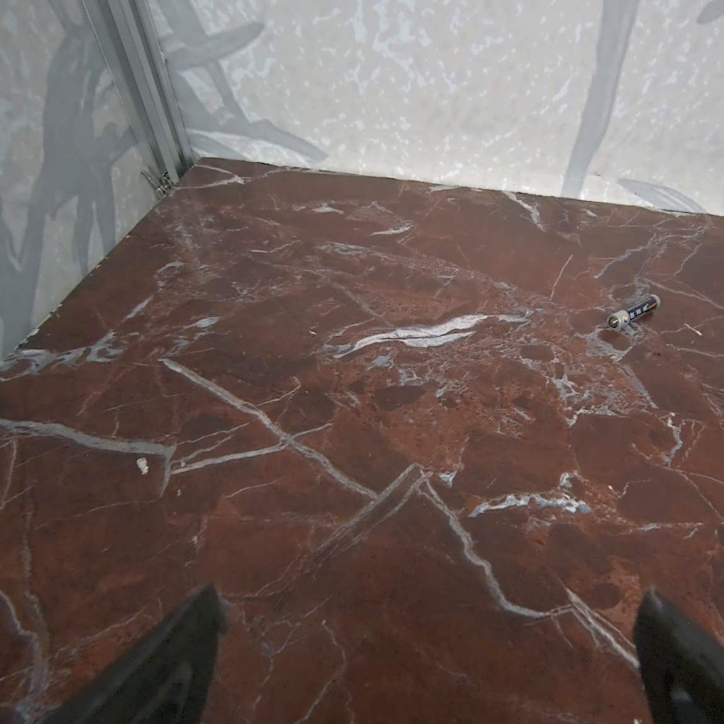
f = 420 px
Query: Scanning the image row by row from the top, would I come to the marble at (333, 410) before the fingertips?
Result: Yes.
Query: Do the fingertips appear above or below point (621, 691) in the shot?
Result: In the shot, the fingertips are above point (621, 691).
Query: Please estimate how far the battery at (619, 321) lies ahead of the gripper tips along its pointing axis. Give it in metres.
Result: 0.192 metres or so.
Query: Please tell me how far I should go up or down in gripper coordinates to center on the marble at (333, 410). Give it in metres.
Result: You'd move 0.025 metres down.
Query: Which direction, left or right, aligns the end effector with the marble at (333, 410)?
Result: The marble at (333, 410)? left.
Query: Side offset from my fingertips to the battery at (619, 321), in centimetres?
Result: 12.6 centimetres right, roughly.
